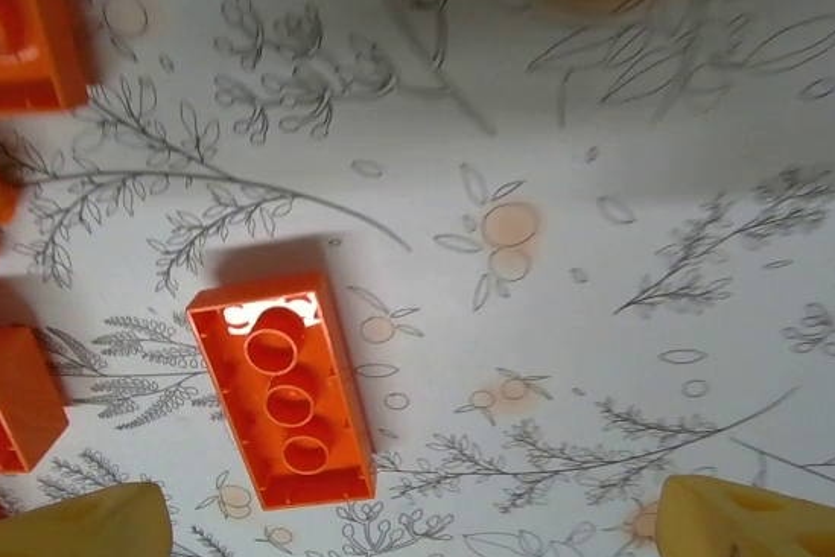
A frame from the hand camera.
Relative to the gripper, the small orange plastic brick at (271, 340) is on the left.
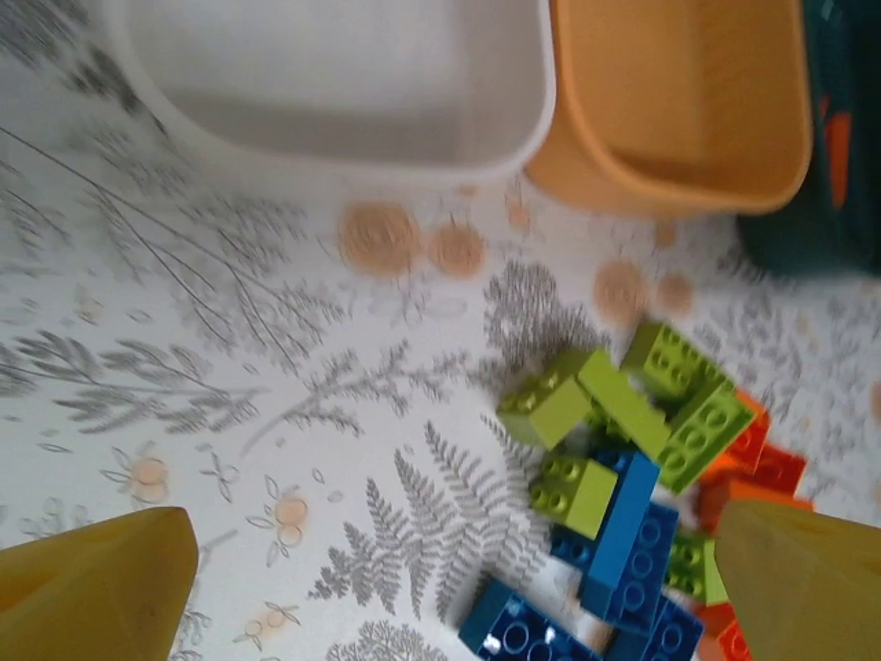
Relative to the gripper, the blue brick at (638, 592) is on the right.
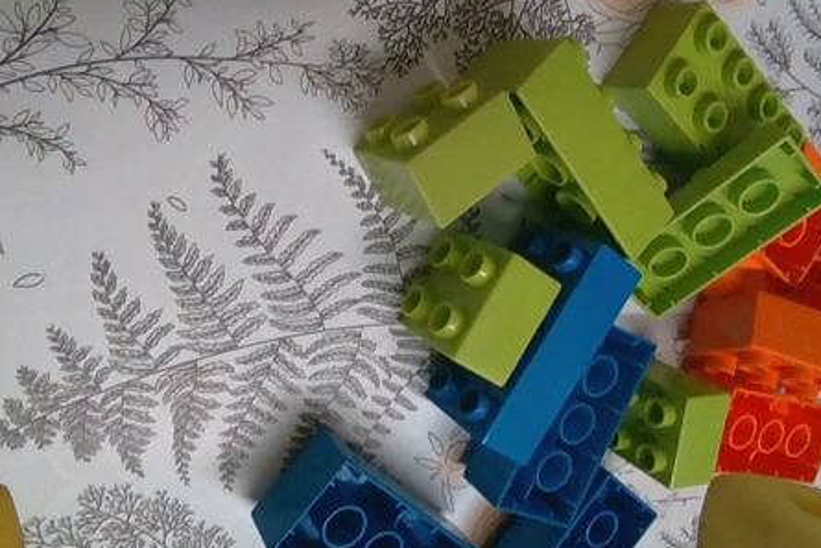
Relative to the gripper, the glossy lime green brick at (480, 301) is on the right.
